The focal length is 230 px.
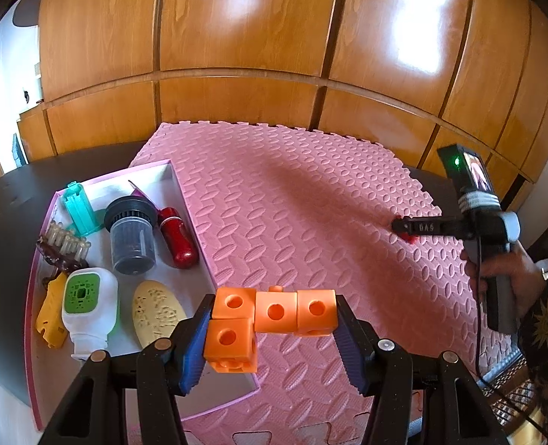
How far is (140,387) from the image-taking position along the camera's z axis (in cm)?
4.5

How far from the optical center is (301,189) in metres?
0.339

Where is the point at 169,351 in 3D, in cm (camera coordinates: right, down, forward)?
(-3.6, 4.4, 6.5)

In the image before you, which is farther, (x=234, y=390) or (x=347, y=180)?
(x=347, y=180)

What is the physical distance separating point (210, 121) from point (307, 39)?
0.963 feet

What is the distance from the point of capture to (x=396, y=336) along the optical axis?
18.5cm

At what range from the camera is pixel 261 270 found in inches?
8.80

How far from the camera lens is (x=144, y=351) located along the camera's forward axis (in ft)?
0.205

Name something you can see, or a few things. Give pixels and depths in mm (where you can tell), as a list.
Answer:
- green label [88,306]: 118 mm
- dark jar [130,234]: 172 mm
- red cylinder [175,238]: 202 mm
- dark table [3,208]
- brush [62,242]
- pink tray [177,185]: 253 mm

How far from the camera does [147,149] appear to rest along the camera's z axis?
1.217 ft

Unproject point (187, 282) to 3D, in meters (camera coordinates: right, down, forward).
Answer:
(-0.079, 0.054, 0.195)

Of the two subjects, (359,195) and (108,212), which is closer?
(108,212)

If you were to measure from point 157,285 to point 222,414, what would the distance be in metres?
0.112

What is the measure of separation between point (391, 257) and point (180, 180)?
305 mm

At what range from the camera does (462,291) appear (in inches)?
9.30

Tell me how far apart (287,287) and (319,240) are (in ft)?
0.253

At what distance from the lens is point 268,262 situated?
0.762ft

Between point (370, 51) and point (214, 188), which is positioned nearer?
point (214, 188)
